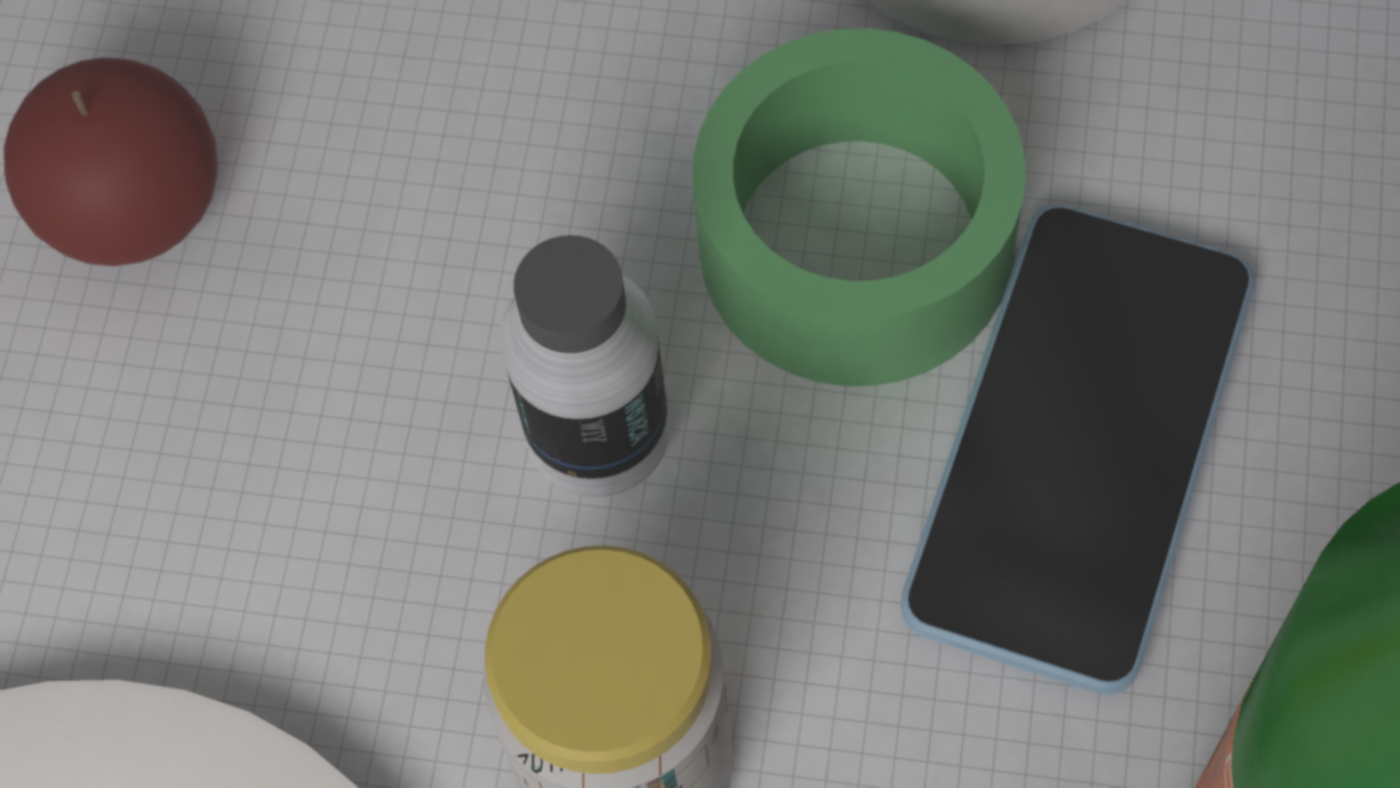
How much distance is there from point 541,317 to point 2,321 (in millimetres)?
217

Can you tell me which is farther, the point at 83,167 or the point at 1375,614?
the point at 83,167

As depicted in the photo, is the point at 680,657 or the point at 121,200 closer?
the point at 680,657

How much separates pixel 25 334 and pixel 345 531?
0.128m

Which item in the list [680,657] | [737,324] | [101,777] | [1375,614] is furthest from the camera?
[737,324]

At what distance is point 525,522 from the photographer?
2.415 feet

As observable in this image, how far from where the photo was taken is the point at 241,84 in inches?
31.74

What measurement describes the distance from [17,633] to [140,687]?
5.3cm

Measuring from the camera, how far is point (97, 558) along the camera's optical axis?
73.7 cm

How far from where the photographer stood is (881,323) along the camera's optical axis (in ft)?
2.331

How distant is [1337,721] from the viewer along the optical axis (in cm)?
45.4

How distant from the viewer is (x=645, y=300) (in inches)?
26.98

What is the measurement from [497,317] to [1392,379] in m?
0.280

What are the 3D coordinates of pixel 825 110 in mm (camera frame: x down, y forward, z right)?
(-90, 767, 40)

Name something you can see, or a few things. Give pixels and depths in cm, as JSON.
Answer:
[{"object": "bottle", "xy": [585, 368], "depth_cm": 66.7}]

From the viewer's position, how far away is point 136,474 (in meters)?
0.748

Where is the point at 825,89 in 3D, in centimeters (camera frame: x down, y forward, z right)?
(-9.6, 75.6, 3.9)

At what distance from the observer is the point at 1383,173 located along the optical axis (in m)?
0.773
